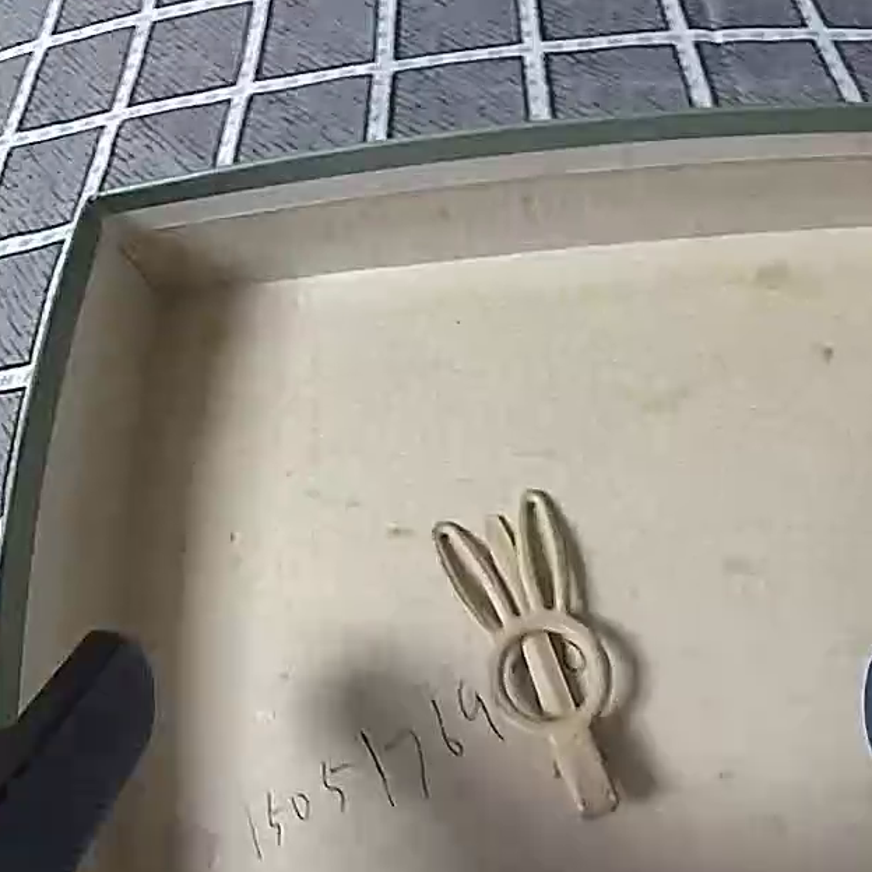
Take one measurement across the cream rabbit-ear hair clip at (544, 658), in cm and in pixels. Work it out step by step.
Physical size: about 1.9 cm
Edge pixels: (487, 681), (600, 638)
Size in pixels = sqrt((600 - 487)^2 + (681 - 638)^2) = 121 px
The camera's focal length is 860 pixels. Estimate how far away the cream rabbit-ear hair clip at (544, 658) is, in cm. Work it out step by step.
Distance from the camera = focal length * physical size / size in pixels = 860 * 1.9 / 121 = 13.5 cm
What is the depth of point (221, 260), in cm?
17.0
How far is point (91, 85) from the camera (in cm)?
22.7
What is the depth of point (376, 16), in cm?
22.7
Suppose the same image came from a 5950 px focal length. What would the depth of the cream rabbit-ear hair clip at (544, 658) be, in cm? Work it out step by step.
Distance from the camera = focal length * physical size / size in pixels = 5950 * 1.9 / 121 = 93.4 cm
